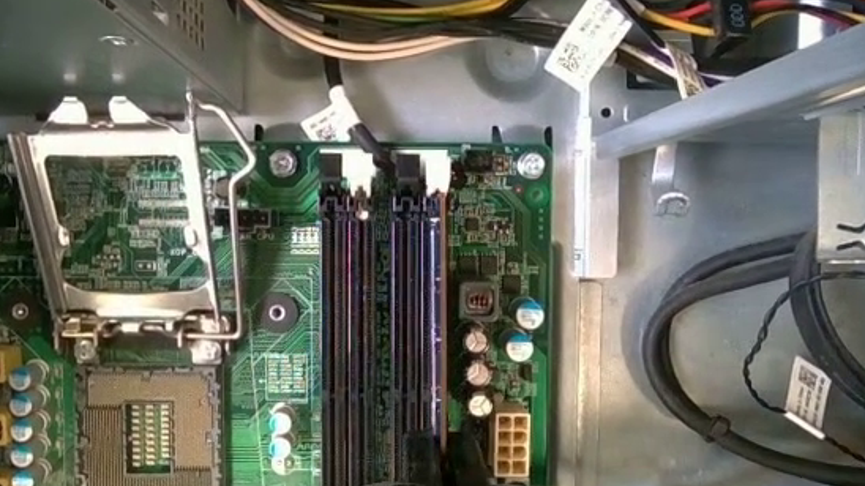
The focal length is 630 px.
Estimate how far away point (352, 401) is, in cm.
17.7
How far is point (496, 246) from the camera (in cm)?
18.3
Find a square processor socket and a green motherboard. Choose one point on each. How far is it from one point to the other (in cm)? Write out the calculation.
Square processor socket: at (150, 423), depth ~ 18.2 cm
Green motherboard: at (48, 472), depth ~ 18.1 cm
Gap in the image plane ~ 3.4 cm
Depth gap = 18.2 - 18.1 = 0.1 cm
Distance = sqrt(gap in the image plane**2 + depth gap**2) = sqrt(3.4**2 + 0.1**2) = 3.4 cm
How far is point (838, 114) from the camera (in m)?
0.14
